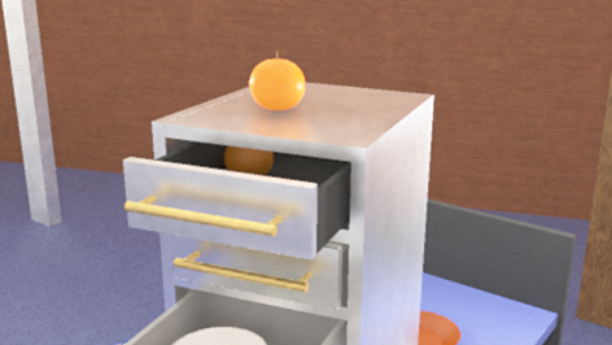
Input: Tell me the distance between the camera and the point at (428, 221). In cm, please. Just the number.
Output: 150.5
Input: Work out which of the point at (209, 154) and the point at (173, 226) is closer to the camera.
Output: point at (173, 226)
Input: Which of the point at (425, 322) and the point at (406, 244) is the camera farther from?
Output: point at (425, 322)
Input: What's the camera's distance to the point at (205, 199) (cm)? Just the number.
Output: 71.0
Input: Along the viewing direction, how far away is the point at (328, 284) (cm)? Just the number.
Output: 77.1
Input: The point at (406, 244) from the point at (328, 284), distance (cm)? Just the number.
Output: 21.3
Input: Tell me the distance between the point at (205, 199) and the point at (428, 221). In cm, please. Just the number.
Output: 88.5
